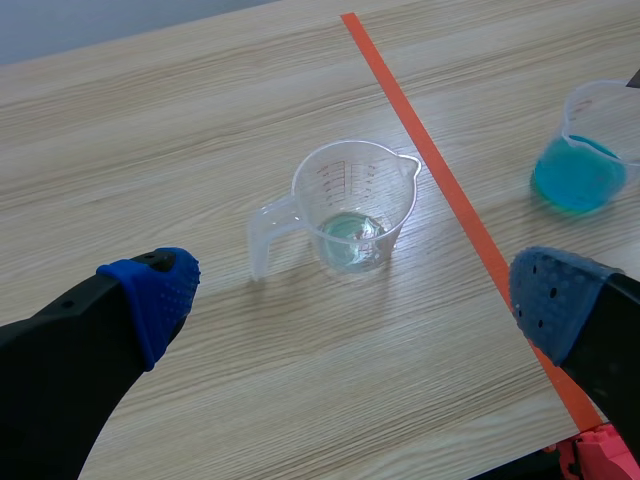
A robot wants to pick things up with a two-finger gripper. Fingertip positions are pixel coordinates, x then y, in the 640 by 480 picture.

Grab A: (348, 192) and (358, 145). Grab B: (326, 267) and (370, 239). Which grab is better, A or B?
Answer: A

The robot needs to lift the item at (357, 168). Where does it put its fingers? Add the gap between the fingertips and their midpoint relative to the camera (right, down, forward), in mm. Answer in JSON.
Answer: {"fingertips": [[347, 278], [350, 229]], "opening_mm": 43, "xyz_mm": [20, 5, 310]}

